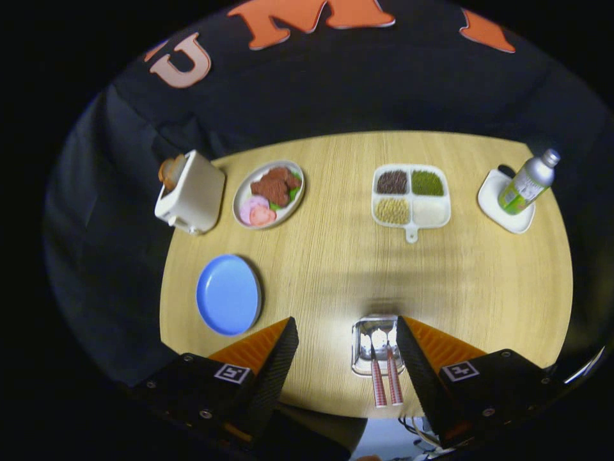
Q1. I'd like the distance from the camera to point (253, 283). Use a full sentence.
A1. Point (253, 283) lies at roughly 0.418 metres from the camera.

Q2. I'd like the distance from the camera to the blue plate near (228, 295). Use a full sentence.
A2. The blue plate near (228, 295) lies at roughly 0.438 metres from the camera.

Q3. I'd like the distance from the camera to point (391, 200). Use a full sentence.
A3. Point (391, 200) lies at roughly 0.384 metres from the camera.

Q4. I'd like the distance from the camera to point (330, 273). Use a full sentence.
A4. Point (330, 273) lies at roughly 0.376 metres from the camera.

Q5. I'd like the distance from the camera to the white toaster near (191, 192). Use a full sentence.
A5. The white toaster near (191, 192) lies at roughly 0.474 metres from the camera.

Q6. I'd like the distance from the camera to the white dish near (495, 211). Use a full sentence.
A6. The white dish near (495, 211) lies at roughly 0.288 metres from the camera.

